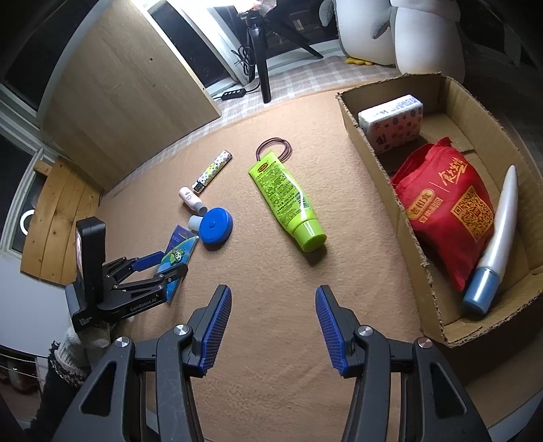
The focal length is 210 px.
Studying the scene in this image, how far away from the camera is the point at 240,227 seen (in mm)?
262

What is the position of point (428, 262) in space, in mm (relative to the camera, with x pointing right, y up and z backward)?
(145, -25, -154)

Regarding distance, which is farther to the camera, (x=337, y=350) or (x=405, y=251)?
(x=405, y=251)

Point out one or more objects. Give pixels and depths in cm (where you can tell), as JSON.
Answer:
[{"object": "cardboard box", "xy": [384, 163]}, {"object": "white tube", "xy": [499, 231]}, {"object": "tissue pack", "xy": [394, 126], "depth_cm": 16.3}, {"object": "red bag", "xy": [445, 211], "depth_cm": 12.2}]

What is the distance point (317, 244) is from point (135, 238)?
378mm

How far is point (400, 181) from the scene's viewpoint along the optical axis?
0.528 ft

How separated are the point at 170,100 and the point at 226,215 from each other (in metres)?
0.322

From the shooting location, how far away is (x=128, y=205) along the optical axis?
44.7cm

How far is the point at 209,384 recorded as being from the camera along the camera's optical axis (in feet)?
0.680

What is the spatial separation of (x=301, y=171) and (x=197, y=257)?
18.1cm

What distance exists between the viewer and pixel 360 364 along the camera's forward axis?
61 millimetres

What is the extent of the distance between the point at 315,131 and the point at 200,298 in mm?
273

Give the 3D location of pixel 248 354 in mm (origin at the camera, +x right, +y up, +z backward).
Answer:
(-27, -130, -203)

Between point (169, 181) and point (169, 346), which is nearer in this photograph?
point (169, 346)

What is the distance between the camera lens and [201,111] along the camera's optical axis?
1.239ft

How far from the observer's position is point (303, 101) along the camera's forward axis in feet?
0.973

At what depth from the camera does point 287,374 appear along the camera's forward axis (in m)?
0.179

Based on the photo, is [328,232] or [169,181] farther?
[169,181]
